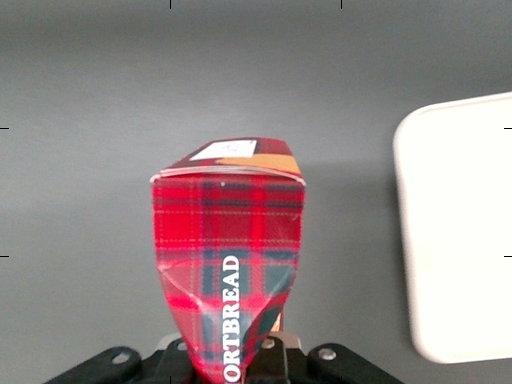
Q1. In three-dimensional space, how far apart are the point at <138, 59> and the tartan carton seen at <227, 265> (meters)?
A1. 0.334 m

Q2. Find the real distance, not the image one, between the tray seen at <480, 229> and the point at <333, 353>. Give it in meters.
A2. 0.329 m

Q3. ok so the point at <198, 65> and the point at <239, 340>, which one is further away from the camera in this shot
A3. The point at <198, 65>

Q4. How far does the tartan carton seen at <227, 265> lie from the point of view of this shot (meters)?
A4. 0.092 m

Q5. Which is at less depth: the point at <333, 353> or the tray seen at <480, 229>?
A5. The point at <333, 353>

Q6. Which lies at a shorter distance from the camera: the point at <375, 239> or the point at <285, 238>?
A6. The point at <285, 238>

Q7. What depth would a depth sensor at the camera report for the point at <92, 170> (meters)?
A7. 0.386 m

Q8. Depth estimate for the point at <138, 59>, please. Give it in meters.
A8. 0.367 m

